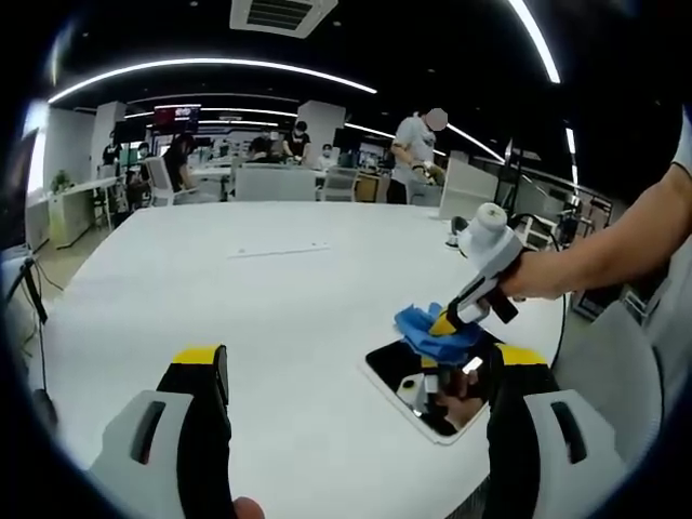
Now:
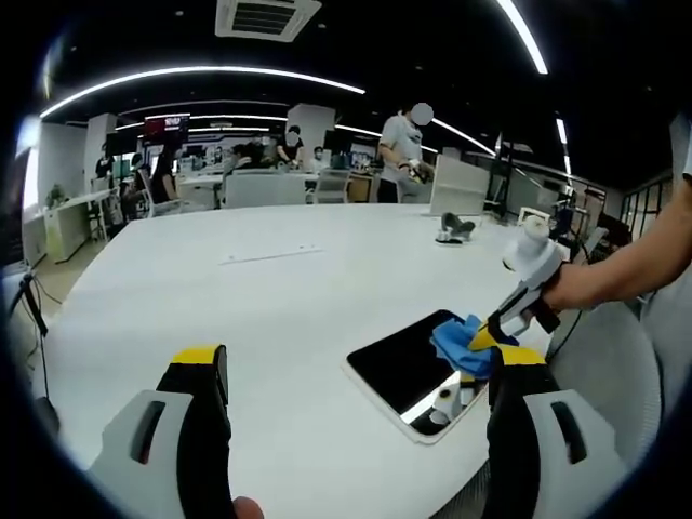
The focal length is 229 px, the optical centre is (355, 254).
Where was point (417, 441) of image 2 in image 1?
[436, 442]
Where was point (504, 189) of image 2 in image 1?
[512, 196]
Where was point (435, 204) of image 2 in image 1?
[444, 208]
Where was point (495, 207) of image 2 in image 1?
hidden
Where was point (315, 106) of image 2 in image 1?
[325, 104]
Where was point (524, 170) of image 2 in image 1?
[532, 177]
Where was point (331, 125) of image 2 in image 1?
[341, 124]
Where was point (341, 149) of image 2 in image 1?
[350, 148]
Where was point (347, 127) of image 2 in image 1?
[357, 125]
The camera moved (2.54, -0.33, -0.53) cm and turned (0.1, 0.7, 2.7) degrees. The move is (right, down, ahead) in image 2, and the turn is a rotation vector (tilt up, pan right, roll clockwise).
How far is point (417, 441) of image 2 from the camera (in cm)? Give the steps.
Same point in image 1: (436, 442)
Lens distortion: too large to triangulate
Estimated depth ≈ 17.5 cm
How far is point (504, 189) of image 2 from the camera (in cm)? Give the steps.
Same point in image 1: (512, 196)
Lens distortion: too large to triangulate
Estimated depth ≈ 164.7 cm
